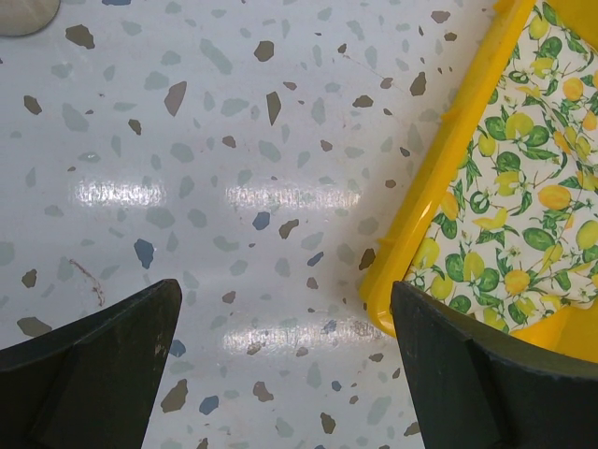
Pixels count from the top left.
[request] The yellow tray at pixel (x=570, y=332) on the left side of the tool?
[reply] No
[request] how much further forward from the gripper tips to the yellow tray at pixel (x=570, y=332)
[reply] The yellow tray at pixel (x=570, y=332) is 7.6 cm ahead.
